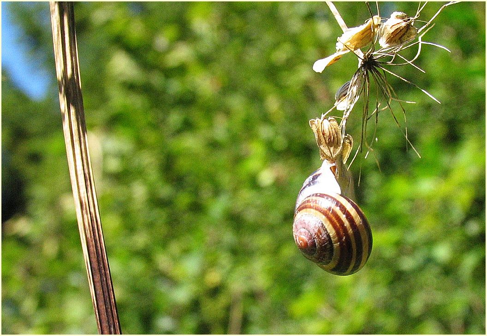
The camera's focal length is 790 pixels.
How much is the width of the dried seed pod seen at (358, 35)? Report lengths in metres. about 0.005m
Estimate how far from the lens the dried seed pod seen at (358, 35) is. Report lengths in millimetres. about 169mm
